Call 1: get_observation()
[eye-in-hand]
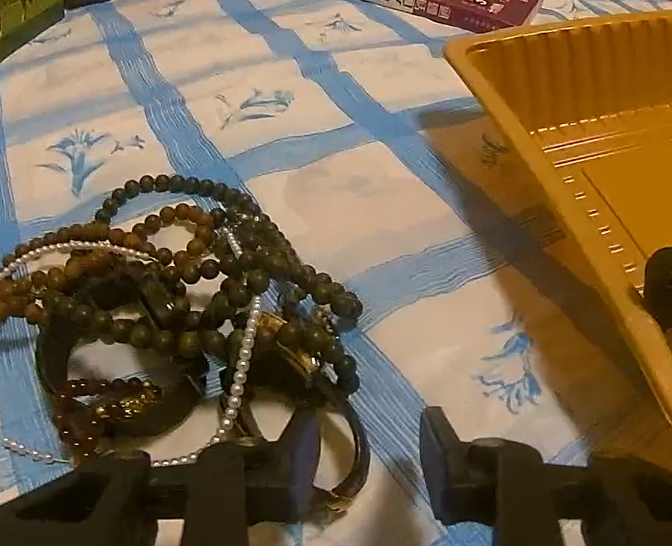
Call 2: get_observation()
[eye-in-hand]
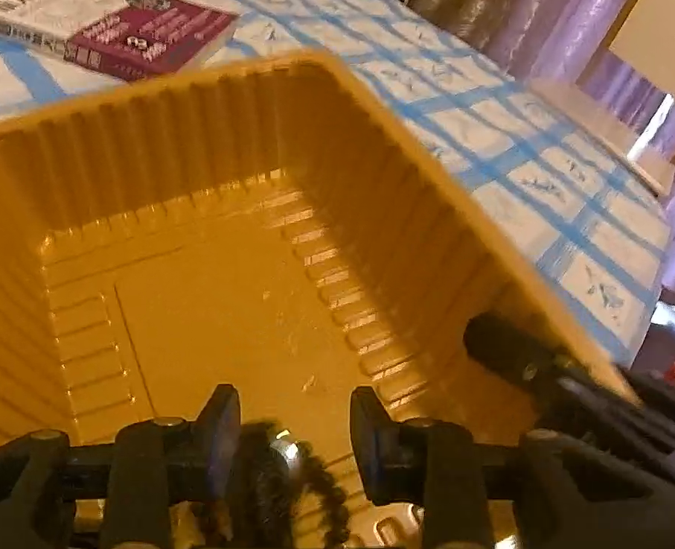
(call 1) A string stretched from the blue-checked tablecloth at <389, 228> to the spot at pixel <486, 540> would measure 15.3 cm.
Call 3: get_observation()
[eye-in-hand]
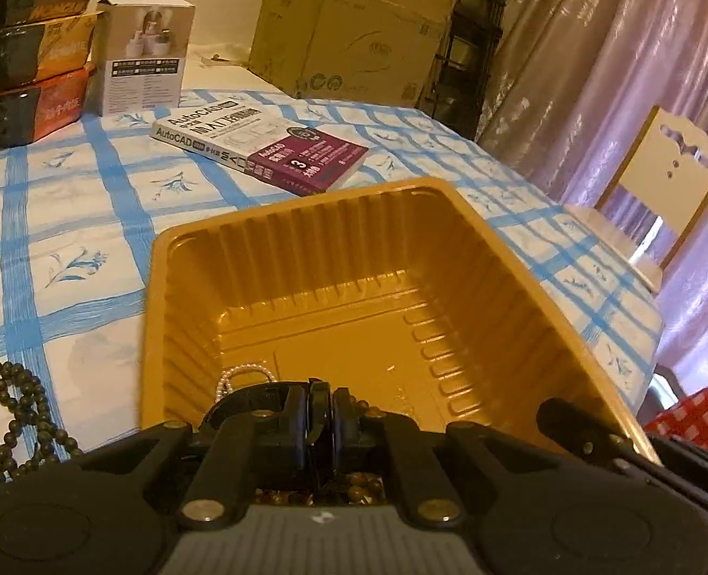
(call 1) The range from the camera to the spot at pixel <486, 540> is 16.1 cm.
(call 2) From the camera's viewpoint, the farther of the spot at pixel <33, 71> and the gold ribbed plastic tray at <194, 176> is the spot at pixel <33, 71>.
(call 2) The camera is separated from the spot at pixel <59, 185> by 25.9 cm.
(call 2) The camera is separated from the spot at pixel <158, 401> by 22.4 cm.
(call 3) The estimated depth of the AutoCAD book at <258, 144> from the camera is 48.4 cm.
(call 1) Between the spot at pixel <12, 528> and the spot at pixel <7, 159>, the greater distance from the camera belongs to the spot at pixel <7, 159>.
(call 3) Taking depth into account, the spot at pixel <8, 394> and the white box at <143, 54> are 52.0 cm apart.
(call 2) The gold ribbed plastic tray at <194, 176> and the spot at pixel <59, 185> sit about 7.5 cm from each other.
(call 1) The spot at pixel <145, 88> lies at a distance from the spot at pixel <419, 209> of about 20.9 cm.
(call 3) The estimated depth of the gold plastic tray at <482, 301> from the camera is 24.9 cm.
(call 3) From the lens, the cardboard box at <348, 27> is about 74.3 cm away.
